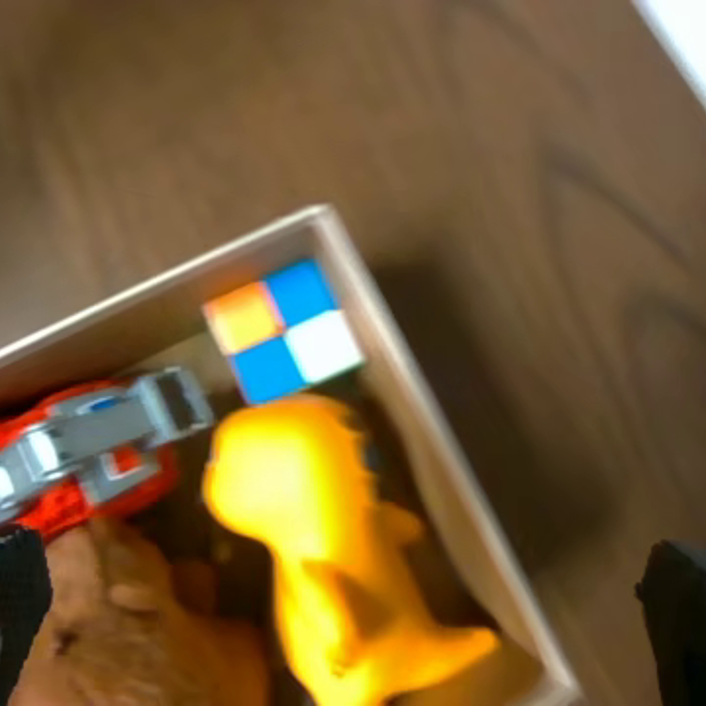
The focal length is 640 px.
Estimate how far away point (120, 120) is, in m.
0.327
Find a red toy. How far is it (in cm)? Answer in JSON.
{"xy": [59, 508], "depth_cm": 22.9}
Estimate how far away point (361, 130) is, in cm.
33.9
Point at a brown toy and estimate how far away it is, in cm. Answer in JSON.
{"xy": [130, 650], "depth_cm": 20.7}
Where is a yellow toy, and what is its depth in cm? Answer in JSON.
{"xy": [291, 487], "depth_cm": 23.2}
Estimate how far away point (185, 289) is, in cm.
23.4
